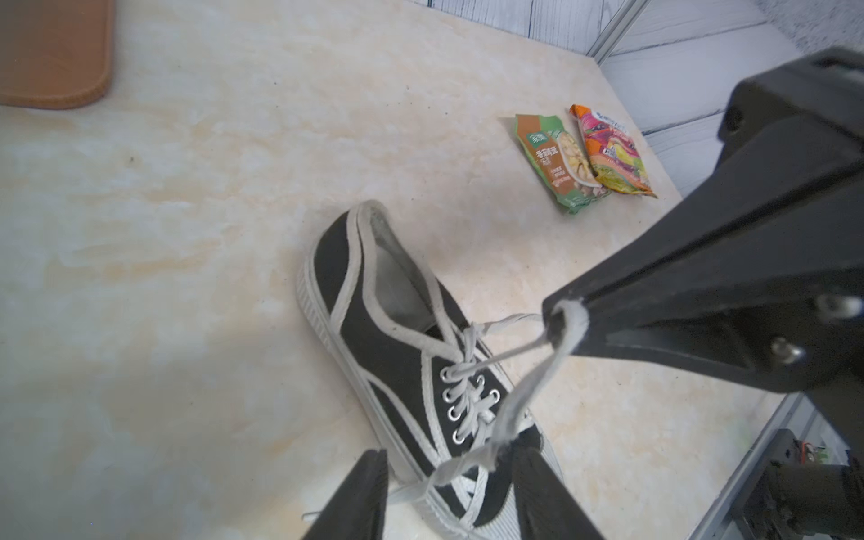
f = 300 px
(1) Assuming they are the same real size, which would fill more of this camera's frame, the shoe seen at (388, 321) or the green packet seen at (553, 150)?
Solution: the shoe
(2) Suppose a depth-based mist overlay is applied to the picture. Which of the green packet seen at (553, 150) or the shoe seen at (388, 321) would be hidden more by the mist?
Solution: the green packet
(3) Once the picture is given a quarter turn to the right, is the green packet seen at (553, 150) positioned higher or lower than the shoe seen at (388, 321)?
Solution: lower
